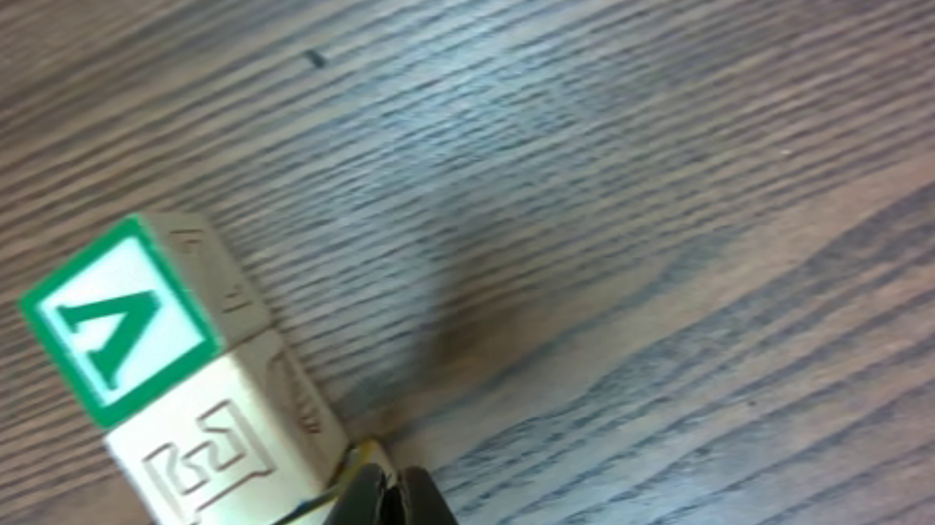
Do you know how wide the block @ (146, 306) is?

3.8 cm

